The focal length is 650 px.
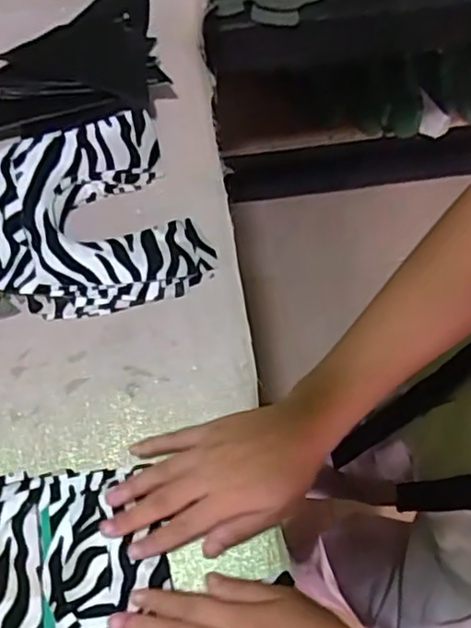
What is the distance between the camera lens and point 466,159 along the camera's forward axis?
58.50 inches

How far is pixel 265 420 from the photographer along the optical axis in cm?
43.6

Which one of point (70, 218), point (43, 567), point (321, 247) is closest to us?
point (43, 567)

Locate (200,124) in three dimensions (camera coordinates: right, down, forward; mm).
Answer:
(-32, -165, 609)

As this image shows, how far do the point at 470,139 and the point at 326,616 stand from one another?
1.306 m

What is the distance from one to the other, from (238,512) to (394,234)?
44.50 inches

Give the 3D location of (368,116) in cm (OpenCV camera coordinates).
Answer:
(23.2, -34.2, 122.4)

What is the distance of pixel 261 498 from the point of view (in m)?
0.415

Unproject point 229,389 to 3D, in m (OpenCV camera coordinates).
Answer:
(-0.005, 0.059, 0.502)

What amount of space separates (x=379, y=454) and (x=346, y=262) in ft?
2.853

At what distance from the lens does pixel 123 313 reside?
20.55 inches

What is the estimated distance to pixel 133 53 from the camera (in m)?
0.610

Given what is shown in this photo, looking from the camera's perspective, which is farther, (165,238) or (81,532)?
(165,238)

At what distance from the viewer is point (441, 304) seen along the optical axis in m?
0.401

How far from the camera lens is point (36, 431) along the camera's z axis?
0.480m

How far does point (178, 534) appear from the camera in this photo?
0.414 metres

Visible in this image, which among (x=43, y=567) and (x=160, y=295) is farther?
(x=160, y=295)

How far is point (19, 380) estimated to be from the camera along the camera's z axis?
0.498 meters

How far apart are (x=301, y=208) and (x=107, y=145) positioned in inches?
36.00

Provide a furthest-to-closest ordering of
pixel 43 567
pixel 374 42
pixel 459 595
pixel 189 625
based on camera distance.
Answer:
pixel 374 42 > pixel 459 595 > pixel 43 567 > pixel 189 625

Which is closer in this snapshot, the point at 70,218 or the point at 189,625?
the point at 189,625

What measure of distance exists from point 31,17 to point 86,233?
22.3 centimetres

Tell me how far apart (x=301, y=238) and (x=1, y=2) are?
2.897ft
